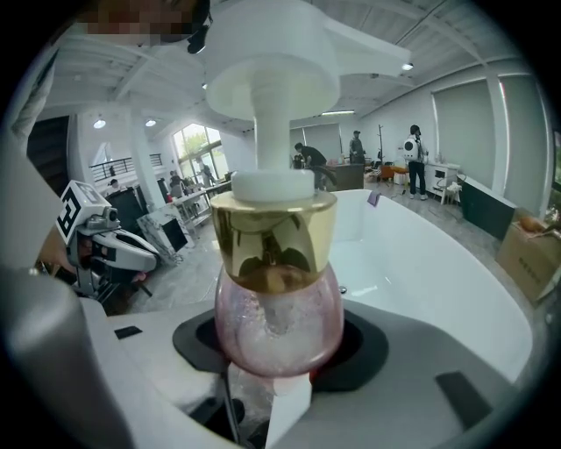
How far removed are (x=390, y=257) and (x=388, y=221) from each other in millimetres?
255

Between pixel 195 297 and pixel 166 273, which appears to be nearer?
pixel 195 297

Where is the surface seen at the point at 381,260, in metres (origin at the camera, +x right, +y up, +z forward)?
(0.759, -0.260, 0.836)

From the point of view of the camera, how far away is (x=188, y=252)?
68.67 inches

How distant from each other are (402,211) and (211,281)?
1.77 m

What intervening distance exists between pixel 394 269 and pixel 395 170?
11.656 ft

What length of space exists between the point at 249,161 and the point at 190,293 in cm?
531.7

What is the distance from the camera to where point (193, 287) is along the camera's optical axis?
1206 millimetres

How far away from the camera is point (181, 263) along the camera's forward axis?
1596 mm

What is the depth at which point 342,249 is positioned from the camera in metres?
1.11

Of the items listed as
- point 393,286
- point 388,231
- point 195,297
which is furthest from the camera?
point 195,297

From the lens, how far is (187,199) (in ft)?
6.72

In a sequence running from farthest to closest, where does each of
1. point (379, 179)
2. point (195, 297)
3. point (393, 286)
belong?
1. point (379, 179)
2. point (195, 297)
3. point (393, 286)

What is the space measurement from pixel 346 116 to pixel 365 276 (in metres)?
6.36

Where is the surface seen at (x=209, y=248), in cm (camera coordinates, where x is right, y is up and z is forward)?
(-109.0, -36.0, 188.9)

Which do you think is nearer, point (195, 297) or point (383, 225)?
point (383, 225)

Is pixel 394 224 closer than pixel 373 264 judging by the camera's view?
Yes

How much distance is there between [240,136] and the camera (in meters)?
4.78

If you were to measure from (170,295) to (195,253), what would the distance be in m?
0.79

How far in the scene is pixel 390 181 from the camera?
359.8 cm

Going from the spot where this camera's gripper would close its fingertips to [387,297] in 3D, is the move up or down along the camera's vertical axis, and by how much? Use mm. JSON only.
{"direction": "down", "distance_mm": 398}

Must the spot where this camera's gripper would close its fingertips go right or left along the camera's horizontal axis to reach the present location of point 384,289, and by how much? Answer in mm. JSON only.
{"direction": "right", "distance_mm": 681}

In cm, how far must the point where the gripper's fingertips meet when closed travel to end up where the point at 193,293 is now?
150.4

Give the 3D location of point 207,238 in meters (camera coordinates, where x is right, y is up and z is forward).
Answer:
(-1.332, -0.233, 2.224)

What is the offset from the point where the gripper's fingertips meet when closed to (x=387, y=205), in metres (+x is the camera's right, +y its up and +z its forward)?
(0.792, 0.197, 0.702)

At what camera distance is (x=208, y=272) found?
1.41 meters

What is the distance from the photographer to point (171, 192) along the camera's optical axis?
7.373 feet
